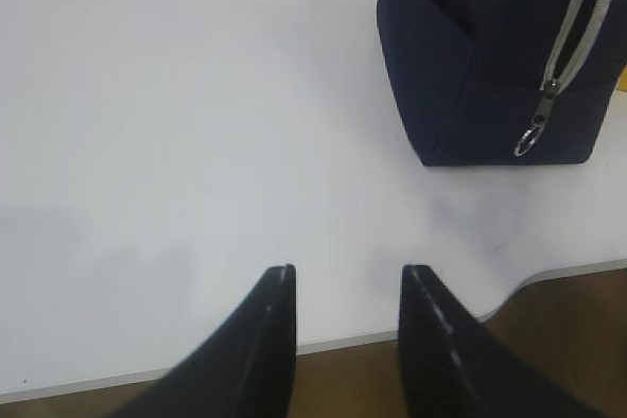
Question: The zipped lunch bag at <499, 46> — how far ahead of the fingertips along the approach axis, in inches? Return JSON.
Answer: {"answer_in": 8.6}

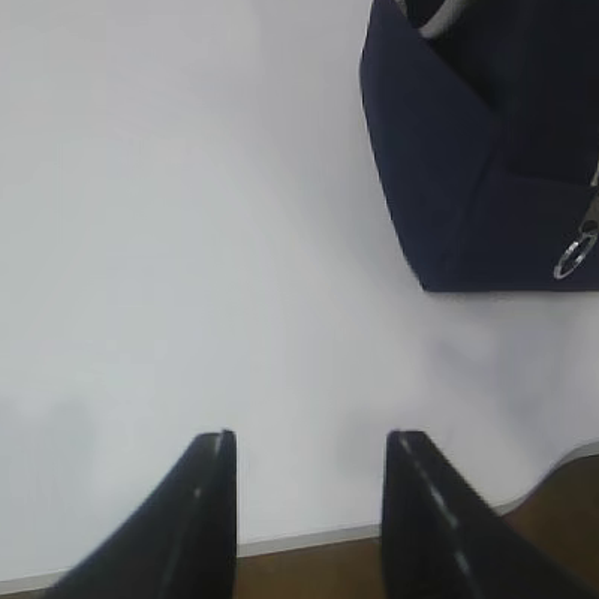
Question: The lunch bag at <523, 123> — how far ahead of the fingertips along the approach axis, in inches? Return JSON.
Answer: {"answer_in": 8.7}

